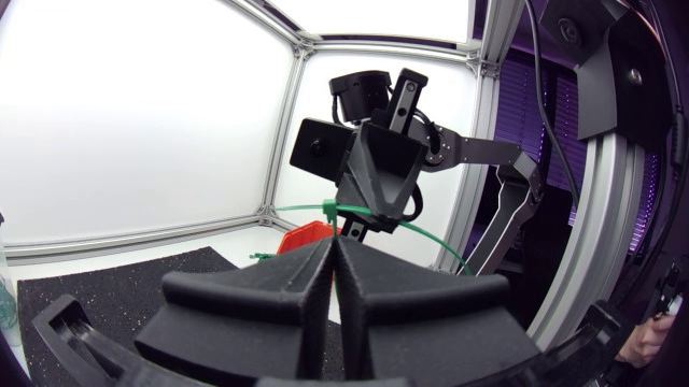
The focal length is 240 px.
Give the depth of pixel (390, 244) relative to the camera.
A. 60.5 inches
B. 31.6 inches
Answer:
B. 31.6 inches
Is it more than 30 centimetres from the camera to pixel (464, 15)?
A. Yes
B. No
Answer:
A. Yes
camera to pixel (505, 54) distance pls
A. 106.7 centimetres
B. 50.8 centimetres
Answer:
B. 50.8 centimetres
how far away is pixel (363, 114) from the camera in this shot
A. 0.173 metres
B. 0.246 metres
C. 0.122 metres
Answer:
B. 0.246 metres
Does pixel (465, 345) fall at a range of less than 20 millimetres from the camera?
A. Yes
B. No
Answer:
B. No
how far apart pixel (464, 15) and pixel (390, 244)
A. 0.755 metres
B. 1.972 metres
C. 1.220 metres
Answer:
A. 0.755 metres
